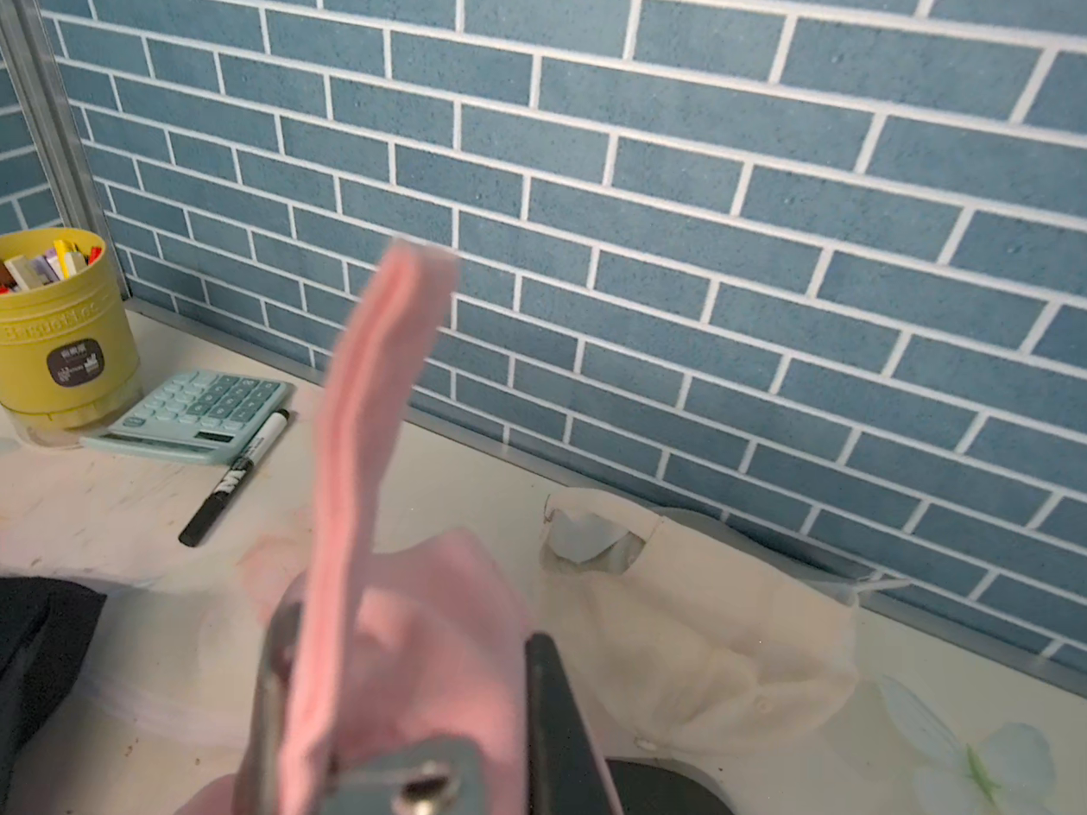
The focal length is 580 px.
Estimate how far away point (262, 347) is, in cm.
68.9
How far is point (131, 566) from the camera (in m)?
0.456
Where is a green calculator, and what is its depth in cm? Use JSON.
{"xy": [201, 417], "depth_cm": 55.5}
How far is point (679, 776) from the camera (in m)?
0.355
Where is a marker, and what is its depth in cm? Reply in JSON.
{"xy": [270, 431], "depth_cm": 56.3}
